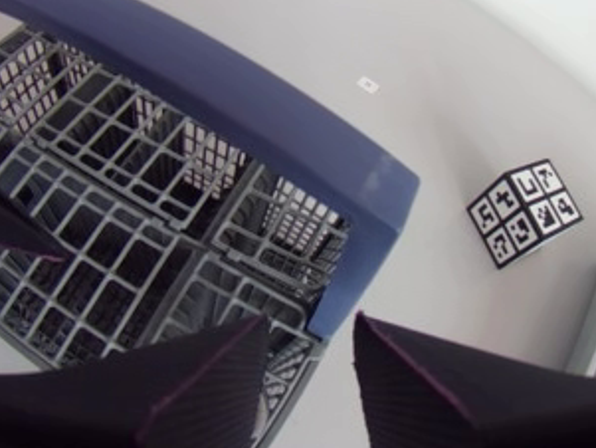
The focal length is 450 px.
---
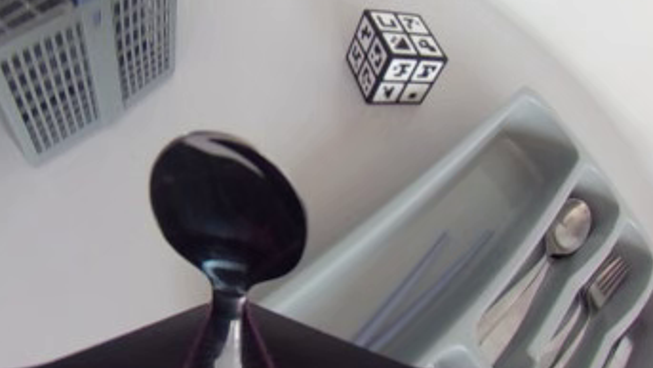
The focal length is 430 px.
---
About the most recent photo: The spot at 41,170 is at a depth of 0.262 m.
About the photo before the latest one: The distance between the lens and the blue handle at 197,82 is 0.088 m.
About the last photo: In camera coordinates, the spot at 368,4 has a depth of 0.474 m.
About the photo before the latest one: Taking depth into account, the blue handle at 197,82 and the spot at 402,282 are 0.262 m apart.
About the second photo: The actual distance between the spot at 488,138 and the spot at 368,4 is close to 0.234 m.
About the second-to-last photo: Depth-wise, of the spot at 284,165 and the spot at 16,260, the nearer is the spot at 284,165.
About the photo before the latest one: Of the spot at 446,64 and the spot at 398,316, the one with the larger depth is the spot at 446,64.
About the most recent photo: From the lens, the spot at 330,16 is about 0.439 m away.
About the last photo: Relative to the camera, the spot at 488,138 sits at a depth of 0.331 m.
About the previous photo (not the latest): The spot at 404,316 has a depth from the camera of 0.309 m.
